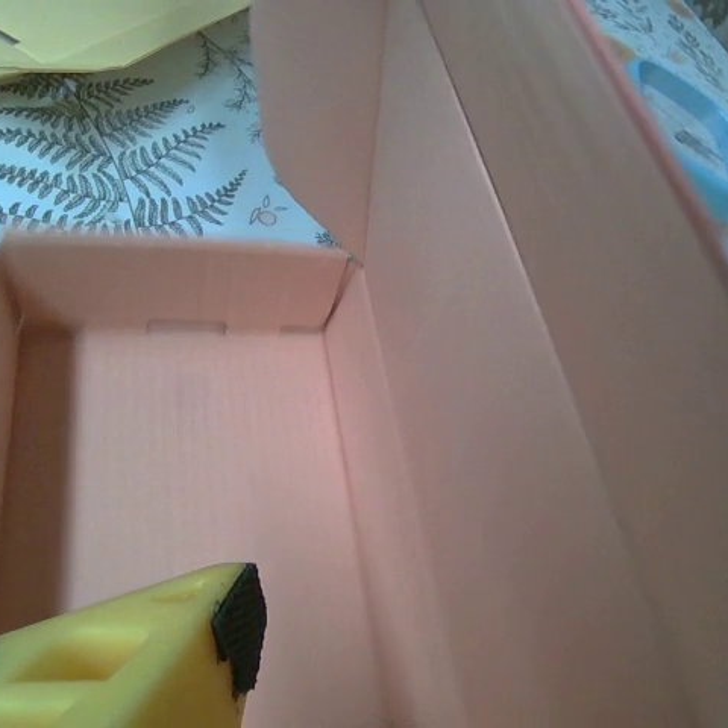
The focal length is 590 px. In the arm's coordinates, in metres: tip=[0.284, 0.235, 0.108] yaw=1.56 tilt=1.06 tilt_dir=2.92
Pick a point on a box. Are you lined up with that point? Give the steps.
Box: at (504, 440)
Spot straight below the gripper: (305, 663)
Offset right in the image ≈ 0.019 m
Offset up in the image ≈ 0.031 m
Image right, in the arm's axes = (cos(yaw), sin(yaw)) = (cos(1.56), sin(1.56)) = (0.011, 1.000)
Image up, in the arm's axes = (-sin(yaw), cos(yaw)) = (-1.000, 0.011)
Move = offset right · image right + offset up · image up = 0.019 · (0.011, 1.000) + 0.031 · (-1.000, 0.011) = (-0.031, 0.019) m
Goal = tip + move = (0.284, 0.235) + (-0.031, 0.019) = (0.253, 0.254) m
Distance to move = √((-0.031)² + 0.019²) = 0.036 m
Lined up (within 0.02 m)? 0.036 ≥ 0.02, so no
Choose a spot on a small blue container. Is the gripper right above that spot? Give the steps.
Small blue container: at (707, 144)
Spot straight below the gripper: (305, 663)
Offset right in the image ≈ 0.206 m
Offset up in the image ≈ 0.280 m
Image right, in the arm's axes = (cos(yaw), sin(yaw)) = (cos(1.56), sin(1.56)) = (0.011, 1.000)
Image up, in the arm's axes = (-sin(yaw), cos(yaw)) = (-1.000, 0.011)
Move = offset right · image right + offset up · image up = 0.206 · (0.011, 1.000) + 0.280 · (-1.000, 0.011) = (-0.278, 0.209) m
Goal = tip + move = (0.284, 0.235) + (-0.278, 0.209) = (0.006, 0.444) m
Distance to move = √((-0.278)² + 0.209²) = 0.348 m
Lined up (within 0.02 m)? 0.348 ≥ 0.02, so no
